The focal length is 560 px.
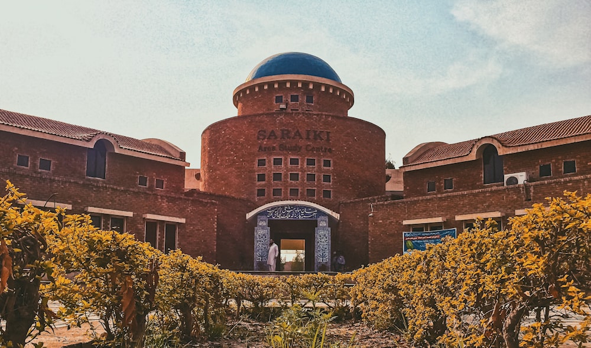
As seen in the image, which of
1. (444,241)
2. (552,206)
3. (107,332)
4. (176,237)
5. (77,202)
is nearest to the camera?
(552,206)

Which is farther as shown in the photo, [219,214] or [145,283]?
[219,214]

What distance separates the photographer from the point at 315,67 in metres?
35.1

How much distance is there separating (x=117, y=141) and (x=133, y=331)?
72.8 ft

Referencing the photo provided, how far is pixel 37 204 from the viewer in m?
19.7

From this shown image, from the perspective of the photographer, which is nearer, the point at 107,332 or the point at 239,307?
the point at 107,332

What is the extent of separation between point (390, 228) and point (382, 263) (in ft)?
51.3

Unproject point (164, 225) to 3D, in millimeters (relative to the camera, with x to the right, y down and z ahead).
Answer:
(-5702, 2240, 24391)

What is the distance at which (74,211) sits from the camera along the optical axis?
21.0 metres

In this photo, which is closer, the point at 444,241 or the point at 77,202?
the point at 444,241

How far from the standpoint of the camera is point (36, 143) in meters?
23.5

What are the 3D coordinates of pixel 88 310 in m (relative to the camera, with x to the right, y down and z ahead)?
(-1.98, 1.31, 5.36)

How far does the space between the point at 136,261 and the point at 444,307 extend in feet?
10.6

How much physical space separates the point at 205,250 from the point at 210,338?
1796 centimetres

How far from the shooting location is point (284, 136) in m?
31.7

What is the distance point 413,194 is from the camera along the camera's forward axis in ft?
91.6

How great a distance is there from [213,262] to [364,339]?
1826 cm

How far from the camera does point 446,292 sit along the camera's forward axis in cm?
656

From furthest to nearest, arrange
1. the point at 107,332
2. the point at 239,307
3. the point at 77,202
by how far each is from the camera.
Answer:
the point at 77,202
the point at 239,307
the point at 107,332

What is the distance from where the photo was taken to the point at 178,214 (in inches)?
989

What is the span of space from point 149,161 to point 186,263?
832 inches

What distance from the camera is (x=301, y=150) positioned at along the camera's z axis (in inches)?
1243

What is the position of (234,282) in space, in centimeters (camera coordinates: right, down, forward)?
(-109, 193, 995)
